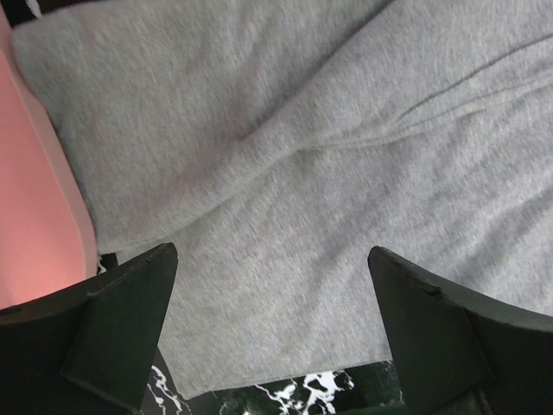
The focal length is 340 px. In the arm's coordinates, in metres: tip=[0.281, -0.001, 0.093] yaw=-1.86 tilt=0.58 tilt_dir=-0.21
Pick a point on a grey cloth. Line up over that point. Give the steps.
Grey cloth: at (282, 137)
Spot straight below the gripper: (281, 204)
Error right in the image: about 0.001 m
Error up in the image: about 0.046 m
Image right, in the arm's axes = (cos(yaw), sin(yaw)) = (cos(-1.86), sin(-1.86)) = (-0.285, -0.958)
Image up, in the arm's axes = (-sin(yaw), cos(yaw)) = (0.958, -0.285)
Move = error right * image right + error up * image up = 0.001 * (-0.285, -0.958) + 0.046 * (0.958, -0.285) = (0.044, -0.014) m
Target = tip + move = (0.281, -0.001) + (0.044, -0.014) = (0.325, -0.015) m
Distance to move = sqrt(0.044^2 + (-0.014)^2) = 0.046 m
Lined up before the move (within 0.02 m)? 0.046 >= 0.02, so no
